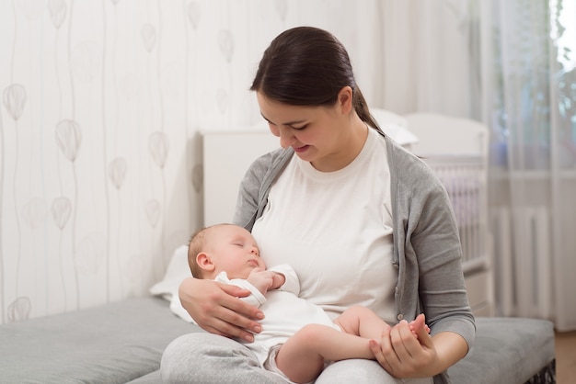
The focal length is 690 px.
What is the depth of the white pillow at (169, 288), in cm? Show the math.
Edge pixels: (183, 244), (189, 322)
True span ≈ 28.3 cm
Apparent span = √((189 − 183)² + (322 − 244)²) = 78 px
Depth = focal length × true span ÷ apparent span = 690 × 28.3 ÷ 78 = 250.3 cm
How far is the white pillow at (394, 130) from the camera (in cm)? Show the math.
Edge pixels: (370, 108), (417, 141)
True span ≈ 20.6 cm
Apparent span = √((417 − 370)² + (141 − 108)²) = 57 px
Depth = focal length × true span ÷ apparent span = 690 × 20.6 ÷ 57 = 249.4 cm
